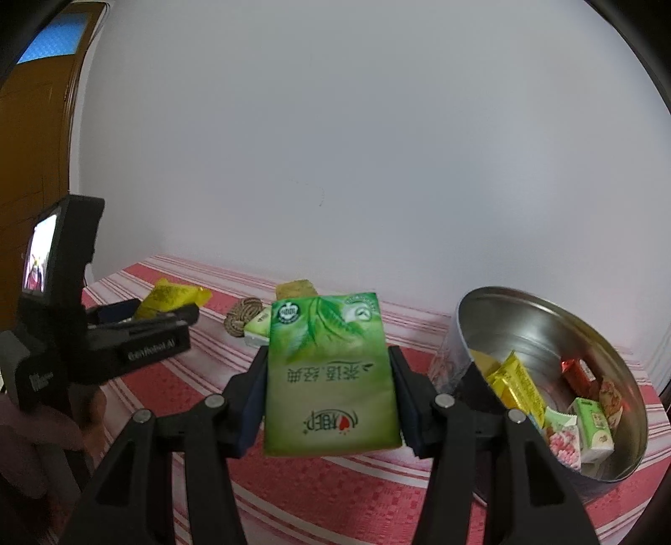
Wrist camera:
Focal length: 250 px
Query: Depth estimate for the green packet near (329, 396), please. Reply in plain English.
Result: 0.088 m or so.
Query: Could you tell me the width of the green packet near (329, 396)? Reply in plain English.
Result: About 0.048 m across.
